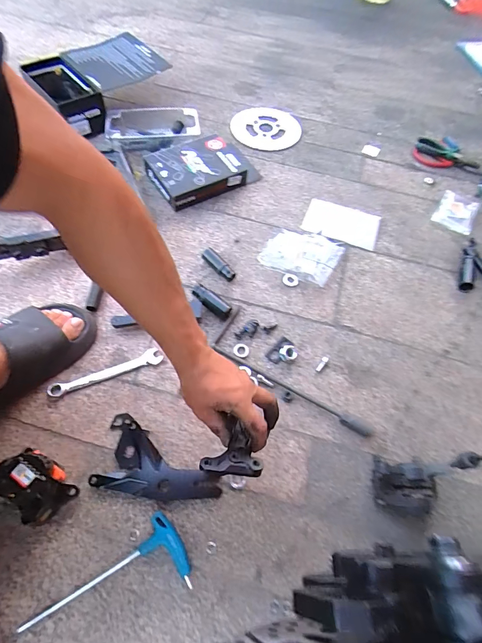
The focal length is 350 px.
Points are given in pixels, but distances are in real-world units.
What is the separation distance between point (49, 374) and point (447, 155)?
99.5 cm

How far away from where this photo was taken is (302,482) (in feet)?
1.63

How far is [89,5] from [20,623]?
1.55 metres

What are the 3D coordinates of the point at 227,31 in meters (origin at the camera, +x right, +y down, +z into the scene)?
(-0.041, -0.879, 1.067)

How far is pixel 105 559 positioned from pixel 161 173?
0.66 m

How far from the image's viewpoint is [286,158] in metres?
0.83

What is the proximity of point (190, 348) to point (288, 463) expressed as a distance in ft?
0.82

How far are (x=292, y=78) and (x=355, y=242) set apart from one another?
0.62 meters

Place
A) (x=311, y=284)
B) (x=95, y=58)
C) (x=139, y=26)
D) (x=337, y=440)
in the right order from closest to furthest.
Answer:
(x=337, y=440) < (x=311, y=284) < (x=95, y=58) < (x=139, y=26)

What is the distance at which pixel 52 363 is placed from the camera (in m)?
0.54

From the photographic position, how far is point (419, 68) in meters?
1.13

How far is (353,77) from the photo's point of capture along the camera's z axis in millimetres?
1051

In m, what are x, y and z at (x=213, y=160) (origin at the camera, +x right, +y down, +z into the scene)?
(-0.058, -0.342, 0.750)

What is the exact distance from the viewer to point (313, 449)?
52.3 cm

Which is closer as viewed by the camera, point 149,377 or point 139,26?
point 149,377

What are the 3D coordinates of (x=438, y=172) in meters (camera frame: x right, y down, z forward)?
(0.472, -0.357, 0.844)

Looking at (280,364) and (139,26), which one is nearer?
(280,364)

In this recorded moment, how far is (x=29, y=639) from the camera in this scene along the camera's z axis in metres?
0.40

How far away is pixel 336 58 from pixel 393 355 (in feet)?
3.36

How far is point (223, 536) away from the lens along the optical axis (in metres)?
0.46

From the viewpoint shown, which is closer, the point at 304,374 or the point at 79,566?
the point at 79,566

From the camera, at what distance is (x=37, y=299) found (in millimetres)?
605

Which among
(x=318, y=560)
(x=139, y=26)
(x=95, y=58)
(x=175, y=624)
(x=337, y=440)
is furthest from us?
(x=139, y=26)
